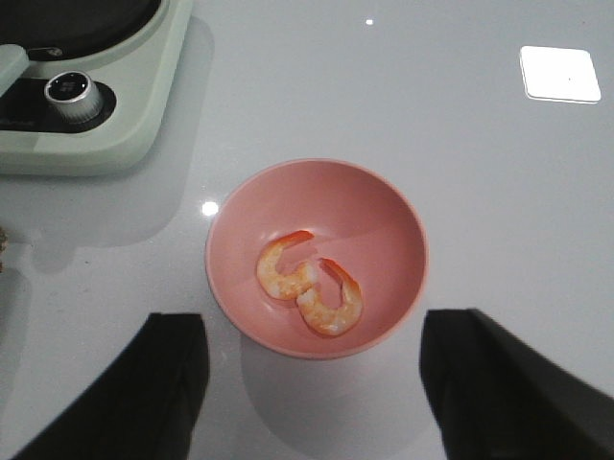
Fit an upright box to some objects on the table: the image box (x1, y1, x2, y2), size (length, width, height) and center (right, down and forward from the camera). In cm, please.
- pink plate: [205, 159, 428, 358], [13.0, 12.9, 5.7], [0.7, 2.3, 31.6] cm

